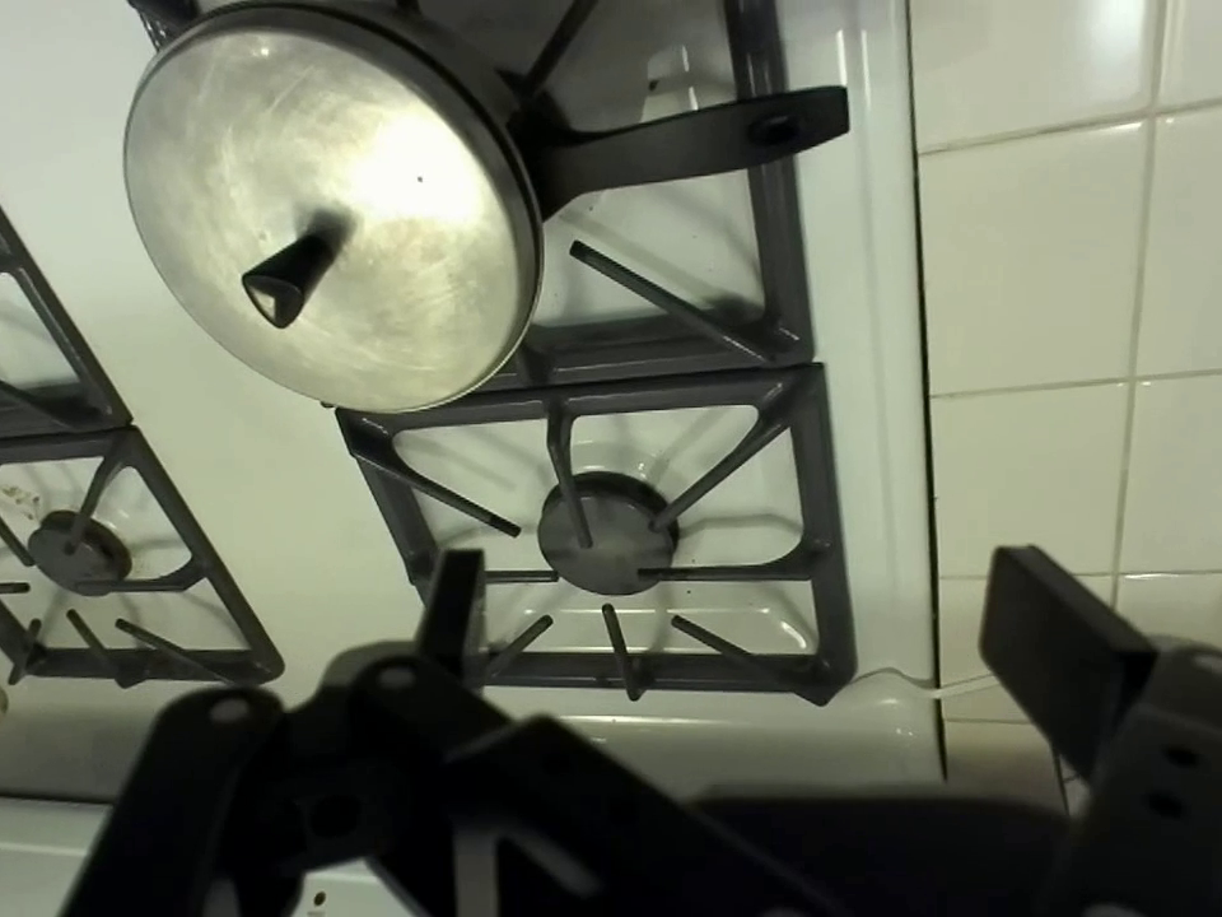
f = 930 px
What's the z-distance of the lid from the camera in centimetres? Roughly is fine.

33 cm.

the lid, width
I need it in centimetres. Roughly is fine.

15 cm.

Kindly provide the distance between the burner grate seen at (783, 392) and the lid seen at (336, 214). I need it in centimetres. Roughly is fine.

22 cm.

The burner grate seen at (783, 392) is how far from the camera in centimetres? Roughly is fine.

44 cm.

